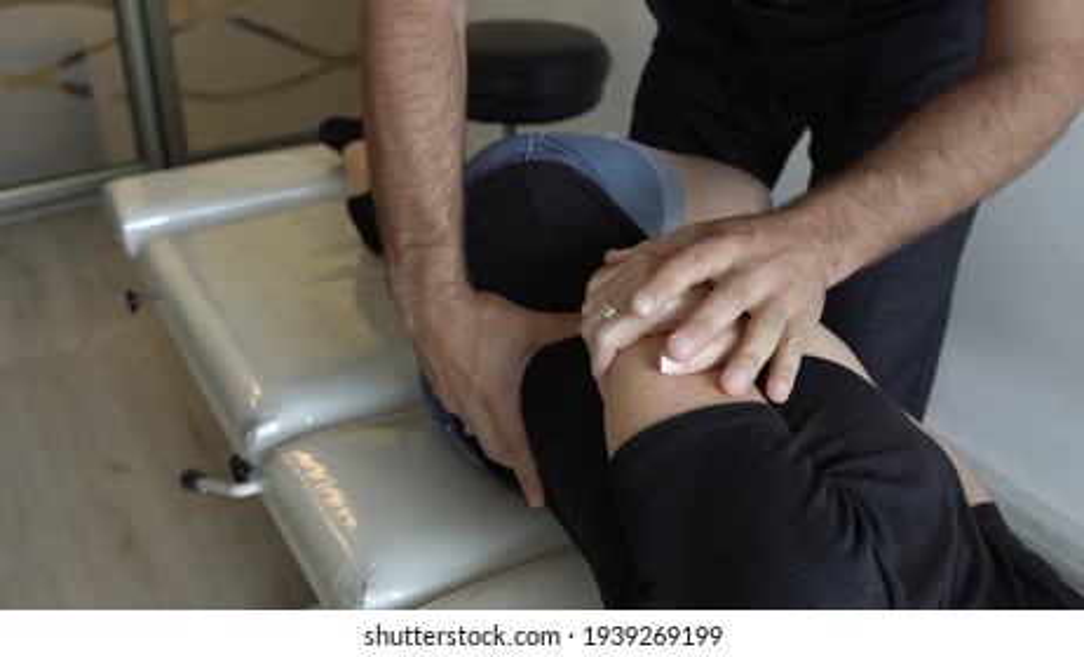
**Between the denim shorts at (613, 177) and the white leather treatment table at (327, 390), how far is it?**
About 0.57 meters

**Give an estimate of the overall length of the denim shorts at (613, 177).**
About 0.48 meters

**Give the depth of the black stool seat relative to the camera.**
About 3.15 meters

